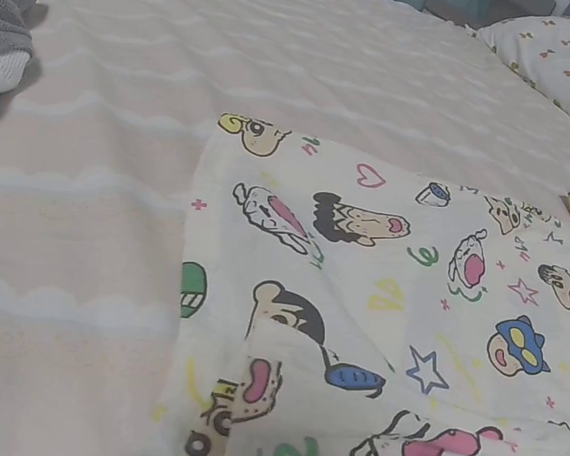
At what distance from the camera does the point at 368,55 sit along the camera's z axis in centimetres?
50.3

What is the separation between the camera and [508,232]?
270mm

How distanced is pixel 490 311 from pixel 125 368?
0.685 feet

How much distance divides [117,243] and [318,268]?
0.097 metres

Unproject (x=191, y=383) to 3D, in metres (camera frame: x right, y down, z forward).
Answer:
(-0.036, 0.058, 0.130)

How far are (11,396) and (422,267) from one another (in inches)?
8.16

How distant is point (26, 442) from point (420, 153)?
0.340 metres

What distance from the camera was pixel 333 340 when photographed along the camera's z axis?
5.27 inches

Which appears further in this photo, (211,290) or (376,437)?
(211,290)

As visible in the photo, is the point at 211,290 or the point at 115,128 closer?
the point at 211,290

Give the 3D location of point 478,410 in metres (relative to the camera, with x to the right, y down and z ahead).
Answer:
(0.097, 0.088, 0.156)

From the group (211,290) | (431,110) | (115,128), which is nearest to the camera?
(211,290)

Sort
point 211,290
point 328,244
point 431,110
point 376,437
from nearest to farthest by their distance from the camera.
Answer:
point 376,437, point 211,290, point 328,244, point 431,110

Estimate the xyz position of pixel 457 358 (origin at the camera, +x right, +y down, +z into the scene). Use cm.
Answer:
(9.1, 6.6, 17.5)

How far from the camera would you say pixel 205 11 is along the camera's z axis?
459 millimetres

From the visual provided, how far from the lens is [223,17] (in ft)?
1.489

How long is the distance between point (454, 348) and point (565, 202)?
325 millimetres

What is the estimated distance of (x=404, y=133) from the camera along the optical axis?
1.131 ft

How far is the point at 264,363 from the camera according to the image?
0.436 ft

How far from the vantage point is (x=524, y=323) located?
0.210 m

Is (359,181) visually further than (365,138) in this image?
No

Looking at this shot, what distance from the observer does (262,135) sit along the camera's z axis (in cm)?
24.2

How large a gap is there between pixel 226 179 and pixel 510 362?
19.7 centimetres
